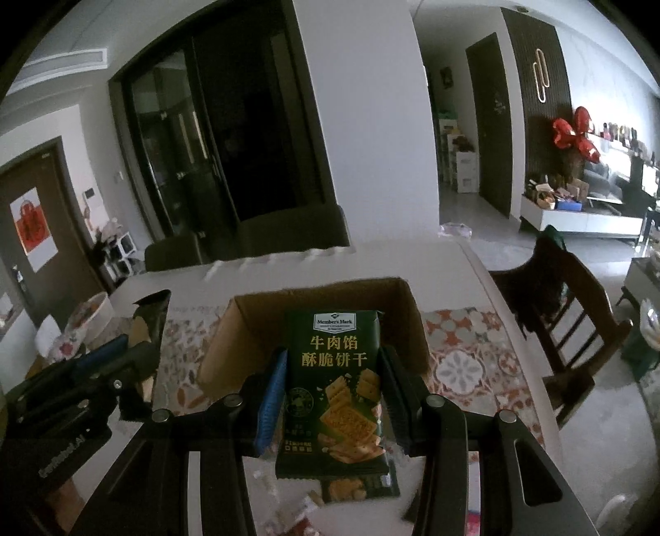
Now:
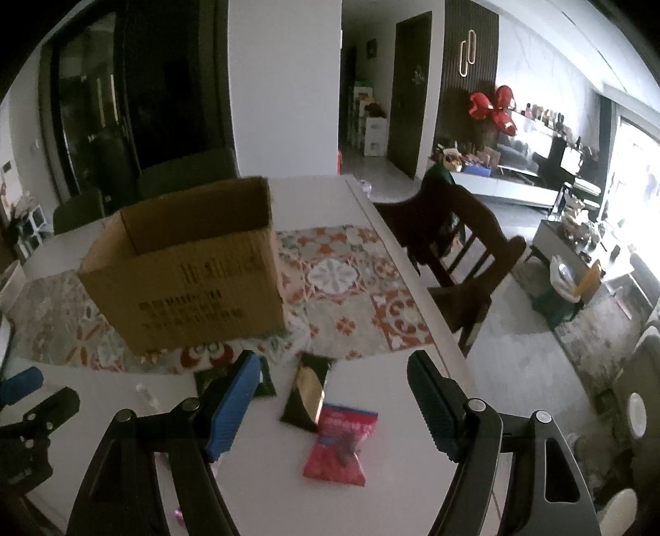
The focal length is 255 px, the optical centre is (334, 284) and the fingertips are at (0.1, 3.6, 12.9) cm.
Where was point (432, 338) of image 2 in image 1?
[543, 439]
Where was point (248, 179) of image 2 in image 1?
[385, 278]
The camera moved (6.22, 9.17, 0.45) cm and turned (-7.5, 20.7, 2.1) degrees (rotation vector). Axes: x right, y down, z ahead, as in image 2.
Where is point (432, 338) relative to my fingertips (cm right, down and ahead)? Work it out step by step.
Same point in image 1: (543, 439)
Lens distortion: too large to triangulate
Depth by eye ≈ 30.5 cm
Right of the camera ≈ 12.7 cm
Down from the camera ≈ 7.0 cm
From the fingertips = (right, down, depth) − fingertips = (12.7, 7.0, 30.5) − (0.1, 3.6, 12.9) = (12.6, 3.4, 17.6) cm
Would closing now pinch that exact spot? no
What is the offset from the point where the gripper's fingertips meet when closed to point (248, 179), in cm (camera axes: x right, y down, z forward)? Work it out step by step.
Same point in image 1: (385, 278)
Lens distortion: too large to triangulate
Depth by eye ≈ 29.7 cm
Right of the camera ≈ -11.1 cm
Down from the camera ≈ -13.6 cm
From the fingertips = (right, down, depth) − fingertips = (-11.1, -13.6, 29.7) − (0.1, 3.6, 12.9) = (-11.2, -17.2, 16.8) cm
Would closing now pinch that exact spot? no
